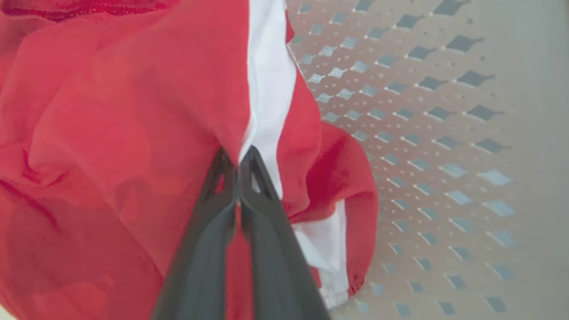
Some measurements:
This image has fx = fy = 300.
depth at the surface at (375, 8) = 0.11 m
the surface at (437, 199) / the surface at (52, 82) distance = 0.17 m
the surface at (437, 199) depth value = 0.13 m
more remote of the surface at (410, 27) and the surface at (52, 311) = The surface at (52, 311)
d(the surface at (47, 222), the surface at (52, 311)) = 0.04 m
the surface at (52, 82) z-depth = 0.12 m
the surface at (54, 69) distance to camera = 0.12 m
